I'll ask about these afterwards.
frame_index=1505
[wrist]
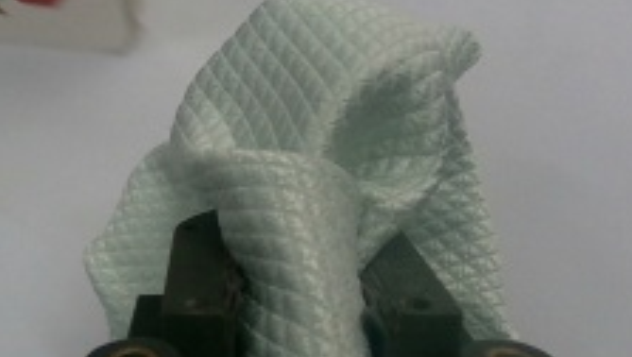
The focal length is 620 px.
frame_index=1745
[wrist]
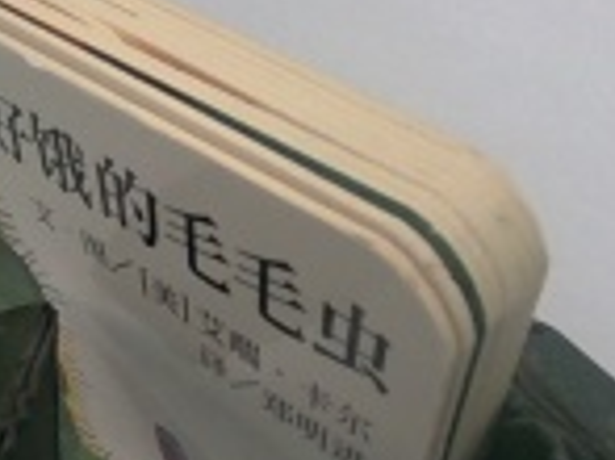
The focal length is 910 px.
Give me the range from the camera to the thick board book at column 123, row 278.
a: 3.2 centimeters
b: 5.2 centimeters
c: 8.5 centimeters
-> c: 8.5 centimeters
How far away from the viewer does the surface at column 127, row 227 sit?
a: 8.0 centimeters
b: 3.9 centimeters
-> a: 8.0 centimeters
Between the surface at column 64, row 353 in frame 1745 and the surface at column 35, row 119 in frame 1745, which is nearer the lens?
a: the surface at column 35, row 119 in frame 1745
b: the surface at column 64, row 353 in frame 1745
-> a: the surface at column 35, row 119 in frame 1745
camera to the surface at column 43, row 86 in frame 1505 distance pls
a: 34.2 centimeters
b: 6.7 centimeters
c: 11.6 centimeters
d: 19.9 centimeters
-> d: 19.9 centimeters
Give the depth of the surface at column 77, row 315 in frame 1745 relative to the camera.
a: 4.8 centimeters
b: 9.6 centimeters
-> b: 9.6 centimeters
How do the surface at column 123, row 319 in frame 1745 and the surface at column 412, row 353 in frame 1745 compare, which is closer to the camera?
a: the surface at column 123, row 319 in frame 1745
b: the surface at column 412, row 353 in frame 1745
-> b: the surface at column 412, row 353 in frame 1745
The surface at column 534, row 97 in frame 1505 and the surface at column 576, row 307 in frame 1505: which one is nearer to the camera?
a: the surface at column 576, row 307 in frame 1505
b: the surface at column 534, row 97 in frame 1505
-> a: the surface at column 576, row 307 in frame 1505
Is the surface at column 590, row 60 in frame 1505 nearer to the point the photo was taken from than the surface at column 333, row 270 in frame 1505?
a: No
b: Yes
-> a: No
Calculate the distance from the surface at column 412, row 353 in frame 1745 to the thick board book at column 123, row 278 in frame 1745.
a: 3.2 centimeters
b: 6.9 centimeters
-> a: 3.2 centimeters
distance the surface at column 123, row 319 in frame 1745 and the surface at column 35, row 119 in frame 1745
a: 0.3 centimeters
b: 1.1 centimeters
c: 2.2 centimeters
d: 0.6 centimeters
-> c: 2.2 centimeters
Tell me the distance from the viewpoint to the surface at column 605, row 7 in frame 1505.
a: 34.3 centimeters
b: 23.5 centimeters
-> b: 23.5 centimeters
